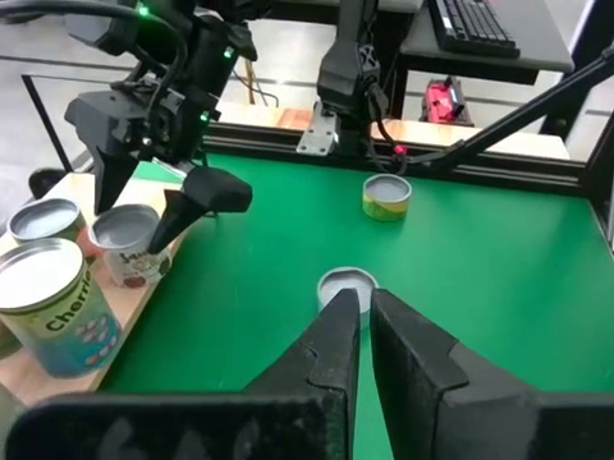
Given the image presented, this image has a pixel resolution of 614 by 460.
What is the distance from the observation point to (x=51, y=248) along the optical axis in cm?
32.9

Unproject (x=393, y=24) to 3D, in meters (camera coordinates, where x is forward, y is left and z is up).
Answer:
(0.908, -0.191, 0.454)

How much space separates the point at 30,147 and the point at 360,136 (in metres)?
2.422

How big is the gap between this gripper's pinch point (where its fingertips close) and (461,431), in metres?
0.059

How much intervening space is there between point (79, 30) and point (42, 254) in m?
0.169

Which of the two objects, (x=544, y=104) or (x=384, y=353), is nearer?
(x=384, y=353)

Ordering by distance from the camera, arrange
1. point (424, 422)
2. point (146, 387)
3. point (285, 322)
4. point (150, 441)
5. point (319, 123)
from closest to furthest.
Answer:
1. point (150, 441)
2. point (424, 422)
3. point (146, 387)
4. point (285, 322)
5. point (319, 123)

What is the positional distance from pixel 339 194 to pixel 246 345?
27.3 centimetres

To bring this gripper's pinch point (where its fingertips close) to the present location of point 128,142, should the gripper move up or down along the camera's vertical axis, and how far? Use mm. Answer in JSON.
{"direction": "up", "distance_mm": 90}

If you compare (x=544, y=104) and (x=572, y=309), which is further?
(x=544, y=104)

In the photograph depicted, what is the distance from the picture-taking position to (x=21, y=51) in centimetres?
345.4

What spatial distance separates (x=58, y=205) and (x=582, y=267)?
0.602 meters

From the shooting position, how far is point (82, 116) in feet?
1.132

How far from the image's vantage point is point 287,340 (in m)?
0.430

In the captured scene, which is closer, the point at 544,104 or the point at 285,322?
the point at 285,322

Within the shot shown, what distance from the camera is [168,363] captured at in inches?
16.28

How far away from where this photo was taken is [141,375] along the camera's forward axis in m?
0.405

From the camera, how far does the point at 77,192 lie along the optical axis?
0.546 metres

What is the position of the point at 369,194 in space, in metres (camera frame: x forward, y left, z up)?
(0.557, -0.084, 0.047)

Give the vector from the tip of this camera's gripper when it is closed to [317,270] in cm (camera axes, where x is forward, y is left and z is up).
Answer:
(39.0, 0.2, -2.8)

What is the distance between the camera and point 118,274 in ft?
1.330

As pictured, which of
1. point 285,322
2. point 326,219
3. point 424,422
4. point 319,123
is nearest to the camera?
point 424,422

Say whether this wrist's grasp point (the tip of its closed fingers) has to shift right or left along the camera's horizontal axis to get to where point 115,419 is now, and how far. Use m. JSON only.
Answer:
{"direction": "left", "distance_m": 0.032}

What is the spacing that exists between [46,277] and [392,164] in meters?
0.480

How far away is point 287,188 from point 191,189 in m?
0.275

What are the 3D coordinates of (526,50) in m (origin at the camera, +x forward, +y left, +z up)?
(0.861, -0.469, 0.384)

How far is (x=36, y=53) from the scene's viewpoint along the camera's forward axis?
11.346ft
